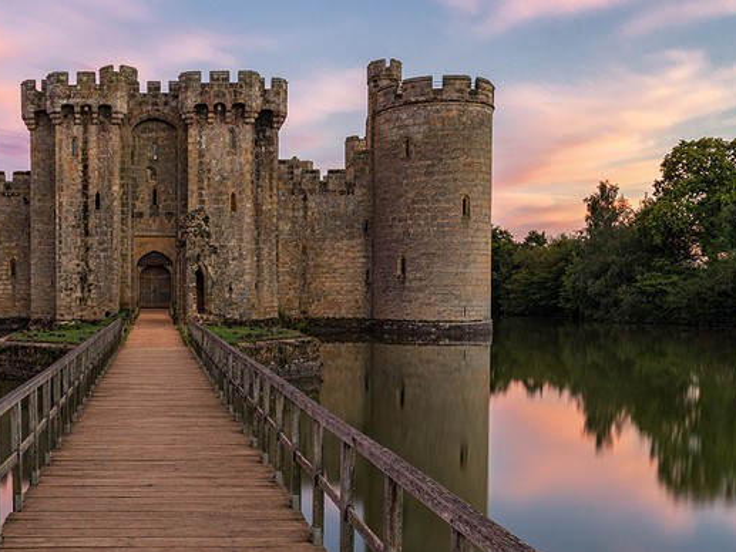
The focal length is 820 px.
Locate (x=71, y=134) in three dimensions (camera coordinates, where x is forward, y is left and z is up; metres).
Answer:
(29.09, 10.92, 5.34)

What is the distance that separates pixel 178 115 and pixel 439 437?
20813 mm

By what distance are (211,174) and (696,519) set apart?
22497 mm

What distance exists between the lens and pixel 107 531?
218 inches

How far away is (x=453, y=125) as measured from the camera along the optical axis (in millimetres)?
32880

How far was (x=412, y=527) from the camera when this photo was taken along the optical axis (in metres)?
9.70

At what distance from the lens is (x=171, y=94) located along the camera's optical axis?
31719 millimetres

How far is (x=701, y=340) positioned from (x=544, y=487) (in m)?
25.5

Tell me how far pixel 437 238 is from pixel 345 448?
29000 millimetres

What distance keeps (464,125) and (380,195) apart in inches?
171

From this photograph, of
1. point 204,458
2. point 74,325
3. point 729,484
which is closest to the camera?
point 204,458

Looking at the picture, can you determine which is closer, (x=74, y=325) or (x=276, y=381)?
(x=276, y=381)

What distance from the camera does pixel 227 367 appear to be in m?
12.3

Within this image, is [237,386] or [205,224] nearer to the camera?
[237,386]

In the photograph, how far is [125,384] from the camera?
42.8 ft

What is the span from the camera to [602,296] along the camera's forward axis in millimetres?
48979

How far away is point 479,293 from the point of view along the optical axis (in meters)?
34.3

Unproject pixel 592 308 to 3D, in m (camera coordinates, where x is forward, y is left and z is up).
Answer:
(51.63, -12.10, -1.94)

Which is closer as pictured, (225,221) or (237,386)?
(237,386)

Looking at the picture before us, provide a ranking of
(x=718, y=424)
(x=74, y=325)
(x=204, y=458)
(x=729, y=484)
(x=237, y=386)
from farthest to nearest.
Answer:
(x=74, y=325)
(x=718, y=424)
(x=729, y=484)
(x=237, y=386)
(x=204, y=458)

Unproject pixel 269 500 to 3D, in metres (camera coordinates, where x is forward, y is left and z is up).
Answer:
(6.60, 0.81, -1.82)

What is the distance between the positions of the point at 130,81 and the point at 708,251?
2949cm

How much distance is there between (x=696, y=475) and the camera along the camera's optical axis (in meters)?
13.2
